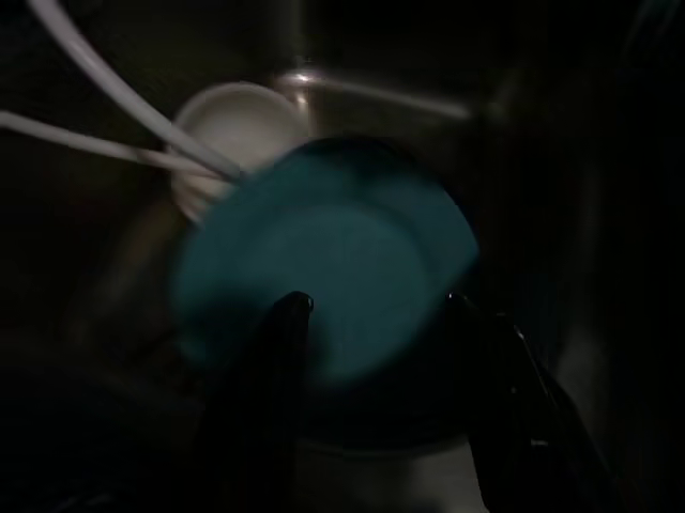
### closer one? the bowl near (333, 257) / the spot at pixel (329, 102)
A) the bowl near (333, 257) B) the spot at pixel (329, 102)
A

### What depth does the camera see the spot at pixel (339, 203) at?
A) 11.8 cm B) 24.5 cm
B

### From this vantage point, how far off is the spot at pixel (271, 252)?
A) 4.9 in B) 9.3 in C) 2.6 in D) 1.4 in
B

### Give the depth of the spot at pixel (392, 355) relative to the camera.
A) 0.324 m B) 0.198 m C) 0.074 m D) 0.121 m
B

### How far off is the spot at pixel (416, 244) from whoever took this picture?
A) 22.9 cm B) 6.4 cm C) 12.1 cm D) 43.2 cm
A

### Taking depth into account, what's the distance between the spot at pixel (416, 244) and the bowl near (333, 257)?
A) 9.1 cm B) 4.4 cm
B

